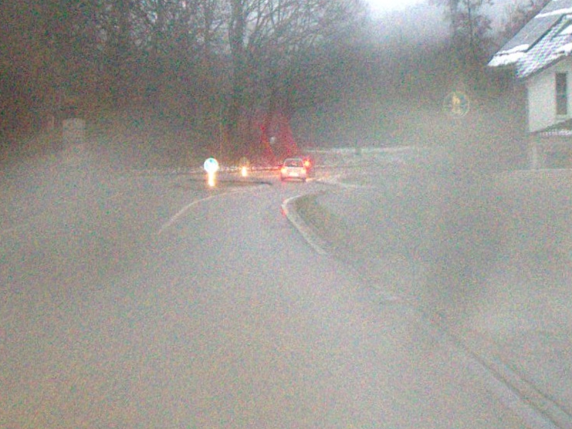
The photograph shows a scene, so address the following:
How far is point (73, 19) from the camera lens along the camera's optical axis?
2087 inches

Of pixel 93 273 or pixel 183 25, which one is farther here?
pixel 183 25

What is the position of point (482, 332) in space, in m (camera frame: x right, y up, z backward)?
(1.73, -0.99, -11.13)

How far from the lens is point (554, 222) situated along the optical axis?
83.4 ft

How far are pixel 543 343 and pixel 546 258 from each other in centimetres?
841

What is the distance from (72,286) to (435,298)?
162 inches

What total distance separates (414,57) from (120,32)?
32386mm

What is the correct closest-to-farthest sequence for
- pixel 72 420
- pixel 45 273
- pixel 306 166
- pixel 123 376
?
pixel 72 420, pixel 123 376, pixel 45 273, pixel 306 166

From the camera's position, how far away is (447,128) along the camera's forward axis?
1162 inches

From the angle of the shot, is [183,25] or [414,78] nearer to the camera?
[414,78]

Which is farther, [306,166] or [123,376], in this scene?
[306,166]

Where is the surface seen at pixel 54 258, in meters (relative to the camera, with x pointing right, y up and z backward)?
(-3.49, -0.63, -18.71)

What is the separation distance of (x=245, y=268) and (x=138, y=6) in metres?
46.7

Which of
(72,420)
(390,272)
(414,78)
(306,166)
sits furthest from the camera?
(306,166)

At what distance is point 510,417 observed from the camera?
297 inches

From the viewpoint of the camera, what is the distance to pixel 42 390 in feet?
26.5

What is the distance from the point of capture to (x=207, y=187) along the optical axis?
179 ft

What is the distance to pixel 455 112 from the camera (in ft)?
96.6

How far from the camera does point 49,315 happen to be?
11.6m

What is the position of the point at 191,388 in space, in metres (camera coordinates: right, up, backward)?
(-0.63, -1.10, -8.28)

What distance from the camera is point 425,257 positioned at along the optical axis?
1939 centimetres

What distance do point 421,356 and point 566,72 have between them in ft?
175

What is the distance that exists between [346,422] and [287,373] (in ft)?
5.06
